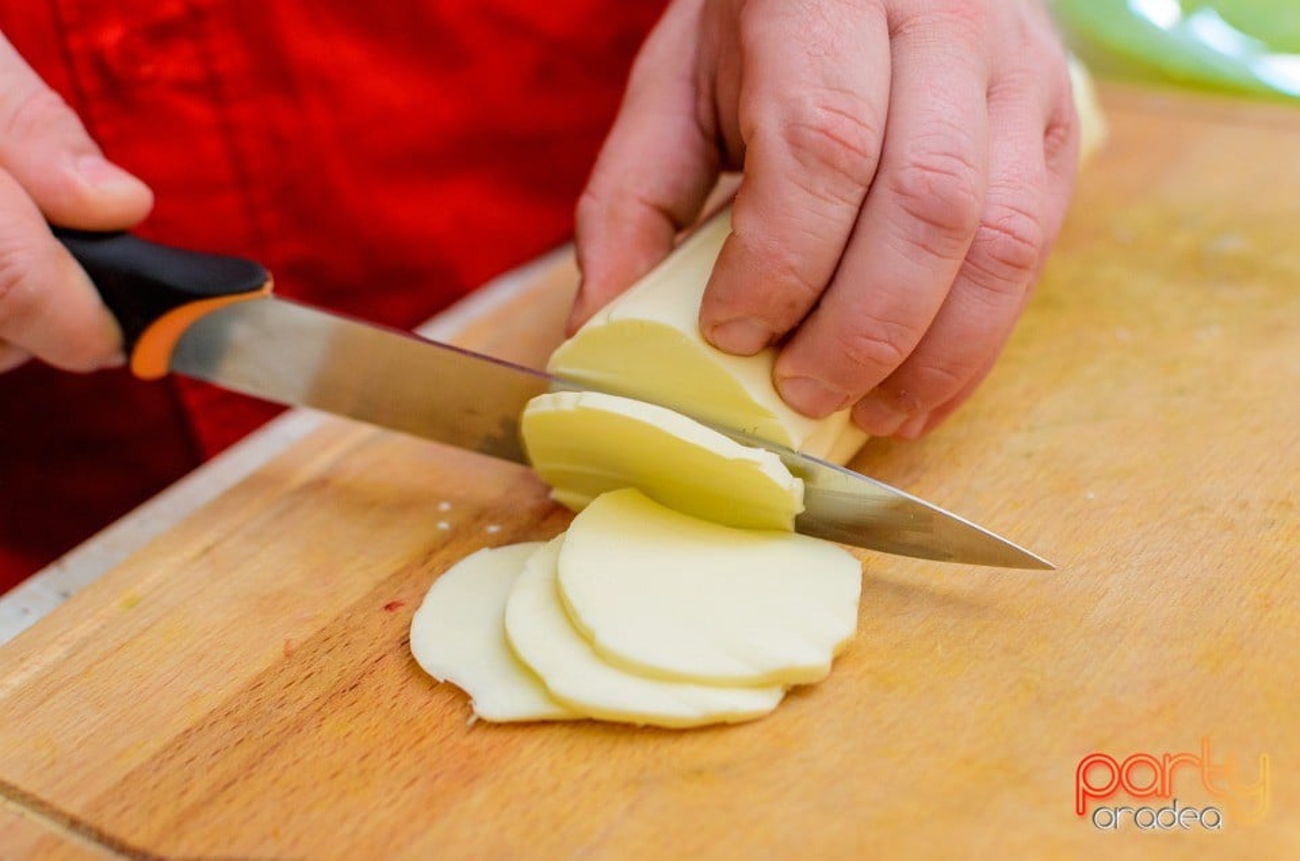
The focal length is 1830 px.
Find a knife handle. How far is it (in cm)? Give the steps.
Pixel: (160, 287)
Edges: (54, 236), (266, 293)
Span in pixels = √((266 − 54)² + (293 − 236)²) = 220 px
Actual span ≈ 5.1 cm
Distance from the camera = focal length × actual span ÷ span in pixels = 1830 × 5.1 ÷ 220 = 42.4 cm
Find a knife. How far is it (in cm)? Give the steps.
Pixel: (434, 383)
Edges: (61, 241), (1050, 566)
Span in pixels = √((1050 − 61)² + (566 − 241)²) = 1041 px
Actual span ≈ 24.5 cm
Distance from the camera = focal length × actual span ÷ span in pixels = 1830 × 24.5 ÷ 1041 = 43.1 cm
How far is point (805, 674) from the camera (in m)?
0.373
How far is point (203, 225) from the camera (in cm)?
49.8
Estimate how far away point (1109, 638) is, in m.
0.385
